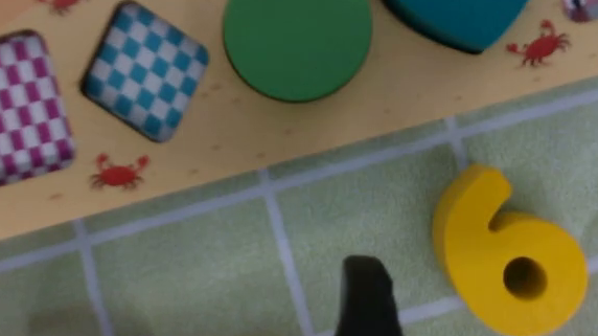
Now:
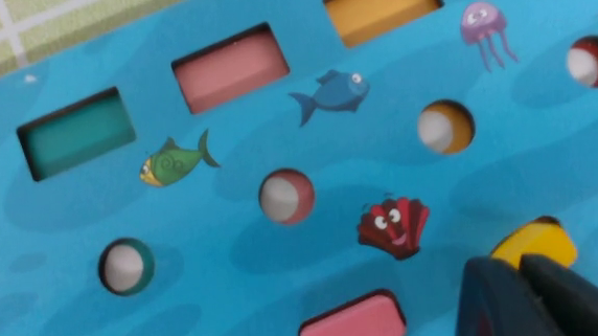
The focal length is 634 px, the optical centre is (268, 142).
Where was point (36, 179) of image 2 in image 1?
out of view
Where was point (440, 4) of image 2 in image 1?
out of view
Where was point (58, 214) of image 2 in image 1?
out of view
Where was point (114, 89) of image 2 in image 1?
out of view
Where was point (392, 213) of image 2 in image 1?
out of view
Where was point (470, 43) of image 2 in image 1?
out of view
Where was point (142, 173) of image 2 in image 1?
out of view
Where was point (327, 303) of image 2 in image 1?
out of view
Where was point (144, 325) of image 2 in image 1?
out of view
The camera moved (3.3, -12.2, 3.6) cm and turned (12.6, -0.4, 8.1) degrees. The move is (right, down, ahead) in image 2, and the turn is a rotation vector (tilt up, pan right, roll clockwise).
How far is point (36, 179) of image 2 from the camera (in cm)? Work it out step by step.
Same point in image 1: out of view, so can't triangulate
Depth by eye ≈ 15.6 cm
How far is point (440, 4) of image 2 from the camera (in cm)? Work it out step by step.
Same point in image 1: out of view, so can't triangulate
Depth by eye ≈ 15.8 cm
